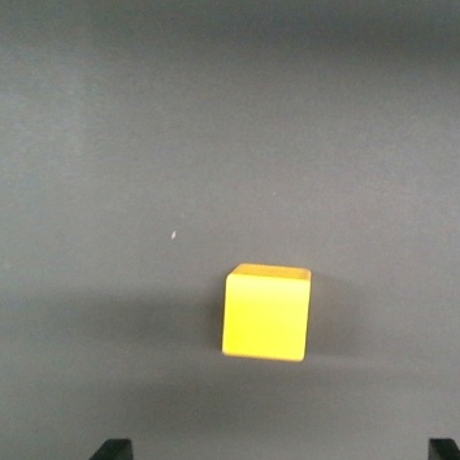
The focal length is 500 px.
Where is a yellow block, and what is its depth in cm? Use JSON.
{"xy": [267, 296], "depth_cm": 30.0}
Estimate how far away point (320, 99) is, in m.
0.33
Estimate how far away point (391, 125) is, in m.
0.33
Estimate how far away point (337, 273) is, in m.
0.35
